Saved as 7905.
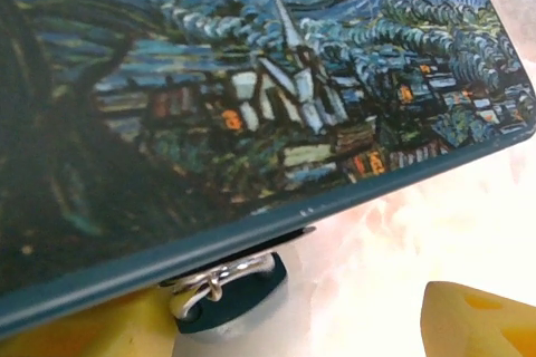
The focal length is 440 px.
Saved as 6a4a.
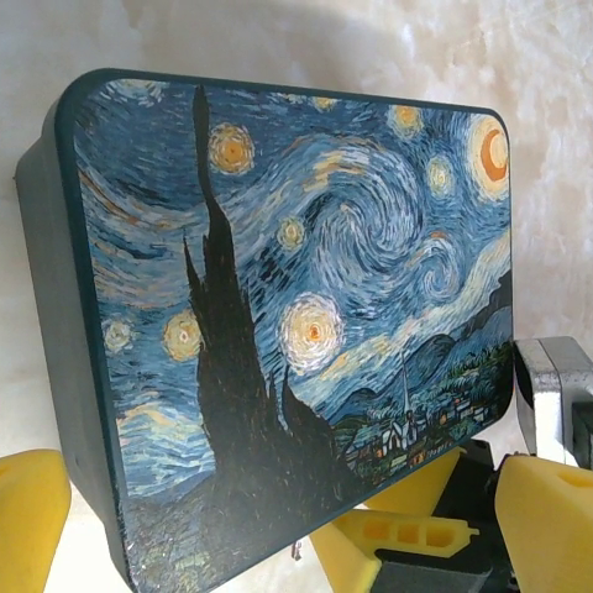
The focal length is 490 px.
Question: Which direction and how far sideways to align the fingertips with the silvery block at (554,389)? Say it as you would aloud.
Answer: right ten centimetres

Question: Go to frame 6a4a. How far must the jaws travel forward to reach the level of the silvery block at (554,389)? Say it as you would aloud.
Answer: seven centimetres

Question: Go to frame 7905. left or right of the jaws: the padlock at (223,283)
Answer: left

